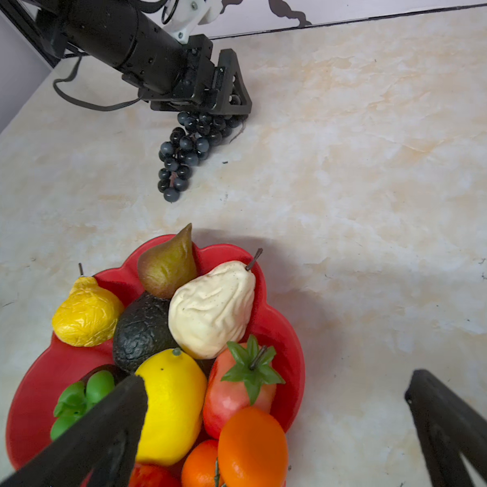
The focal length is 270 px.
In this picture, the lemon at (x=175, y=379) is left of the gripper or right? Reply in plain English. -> With respect to the fingers, the lemon at (x=175, y=379) is located on the left.
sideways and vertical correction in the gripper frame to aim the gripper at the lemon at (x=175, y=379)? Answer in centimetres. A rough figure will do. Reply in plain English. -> To center the lemon at (x=175, y=379) on the tool axis, the gripper moves 8 cm left and 9 cm down.
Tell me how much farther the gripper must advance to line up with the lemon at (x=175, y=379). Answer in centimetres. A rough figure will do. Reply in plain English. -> The approach depth from the fingertips to the lemon at (x=175, y=379) is about 7 cm.
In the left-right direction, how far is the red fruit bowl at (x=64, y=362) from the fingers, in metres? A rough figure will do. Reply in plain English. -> Laterally, the red fruit bowl at (x=64, y=362) lies away from the gripper tips by 0.21 m left.
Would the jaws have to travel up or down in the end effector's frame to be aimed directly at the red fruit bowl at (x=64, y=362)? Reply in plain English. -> In the end effector's frame, pointing straight at the red fruit bowl at (x=64, y=362) requires the gripper to move down.
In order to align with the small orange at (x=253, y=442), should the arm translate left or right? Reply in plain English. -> The lateral correction needed for the small orange at (x=253, y=442) is to the left.
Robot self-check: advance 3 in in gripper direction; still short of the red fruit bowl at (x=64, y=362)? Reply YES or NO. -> YES.
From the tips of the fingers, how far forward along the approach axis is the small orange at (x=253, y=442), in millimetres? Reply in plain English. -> In the pointing direction, the distance still to close between the jaws and the small orange at (x=253, y=442) is 30 mm.
